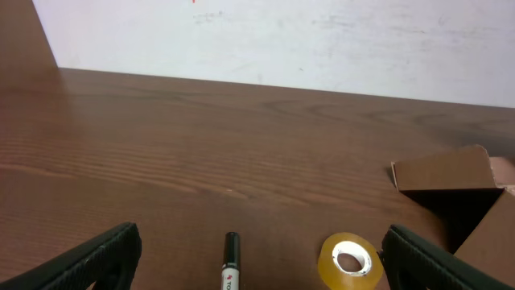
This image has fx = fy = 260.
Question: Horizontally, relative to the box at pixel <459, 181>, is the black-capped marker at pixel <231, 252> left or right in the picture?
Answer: left

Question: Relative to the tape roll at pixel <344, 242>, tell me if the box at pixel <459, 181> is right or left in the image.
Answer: right

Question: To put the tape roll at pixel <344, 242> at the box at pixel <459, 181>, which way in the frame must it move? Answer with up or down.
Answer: up

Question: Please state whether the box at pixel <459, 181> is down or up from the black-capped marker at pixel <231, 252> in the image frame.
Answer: up

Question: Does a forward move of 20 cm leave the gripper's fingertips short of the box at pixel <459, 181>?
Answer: no

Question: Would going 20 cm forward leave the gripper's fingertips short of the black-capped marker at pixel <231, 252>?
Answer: no

